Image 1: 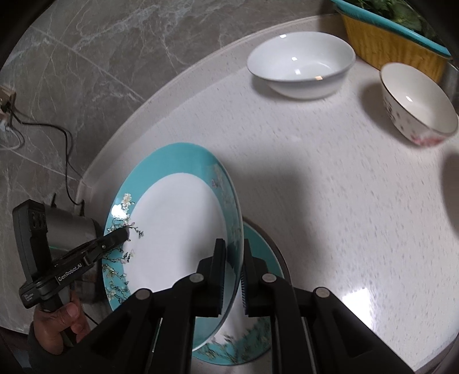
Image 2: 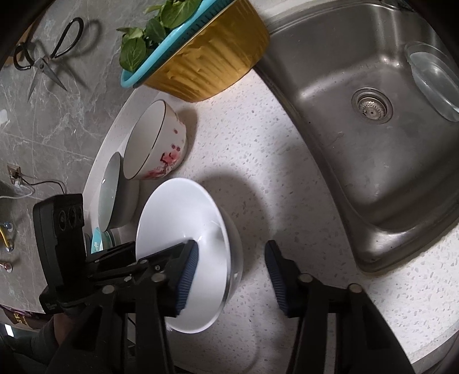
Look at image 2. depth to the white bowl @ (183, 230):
18 cm
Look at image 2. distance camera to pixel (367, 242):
12 cm
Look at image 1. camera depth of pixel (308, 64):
23 cm
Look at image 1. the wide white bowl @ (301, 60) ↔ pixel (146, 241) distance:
40 cm
